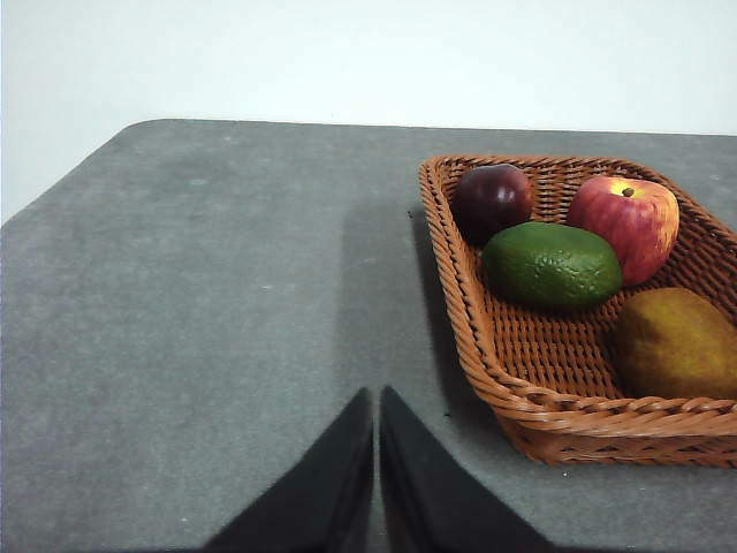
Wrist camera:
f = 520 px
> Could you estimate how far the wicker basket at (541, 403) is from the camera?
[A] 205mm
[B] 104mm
[A] 205mm
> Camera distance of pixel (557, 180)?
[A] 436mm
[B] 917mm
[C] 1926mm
[A] 436mm
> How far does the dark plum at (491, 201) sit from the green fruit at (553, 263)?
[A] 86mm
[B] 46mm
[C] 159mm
[A] 86mm
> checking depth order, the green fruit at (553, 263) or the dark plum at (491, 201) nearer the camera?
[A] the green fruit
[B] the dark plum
[A] the green fruit
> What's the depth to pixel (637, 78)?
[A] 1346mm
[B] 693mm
[B] 693mm
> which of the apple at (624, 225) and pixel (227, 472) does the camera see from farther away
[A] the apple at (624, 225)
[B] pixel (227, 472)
[A] the apple at (624, 225)
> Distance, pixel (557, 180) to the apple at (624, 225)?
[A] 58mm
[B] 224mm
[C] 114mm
[C] 114mm
